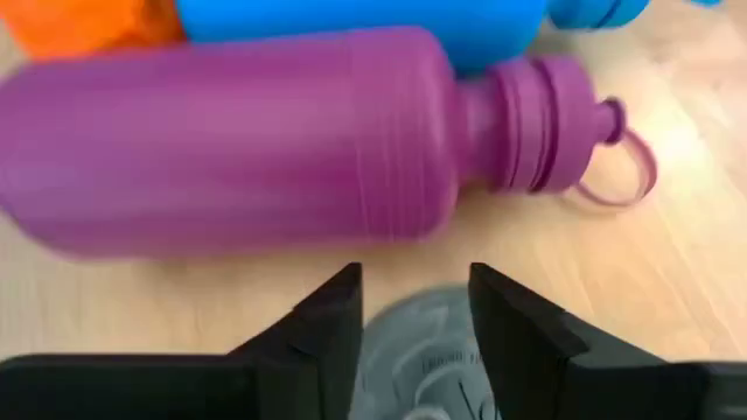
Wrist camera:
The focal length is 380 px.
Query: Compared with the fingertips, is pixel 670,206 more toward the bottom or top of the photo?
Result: Top
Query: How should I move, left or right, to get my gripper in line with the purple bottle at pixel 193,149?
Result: Left
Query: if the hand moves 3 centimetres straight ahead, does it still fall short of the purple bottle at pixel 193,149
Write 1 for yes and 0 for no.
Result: 0
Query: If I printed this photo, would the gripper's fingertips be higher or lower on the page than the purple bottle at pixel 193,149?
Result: Lower
